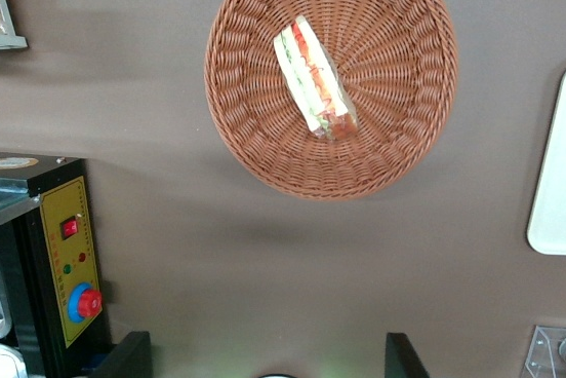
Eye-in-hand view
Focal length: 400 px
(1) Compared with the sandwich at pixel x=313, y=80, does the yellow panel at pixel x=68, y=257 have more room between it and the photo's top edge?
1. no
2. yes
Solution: 2
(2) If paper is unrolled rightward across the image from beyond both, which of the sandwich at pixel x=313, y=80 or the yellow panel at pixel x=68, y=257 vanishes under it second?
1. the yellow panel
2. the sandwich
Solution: 2
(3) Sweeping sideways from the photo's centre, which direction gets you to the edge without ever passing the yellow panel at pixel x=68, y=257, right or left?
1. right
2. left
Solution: 1
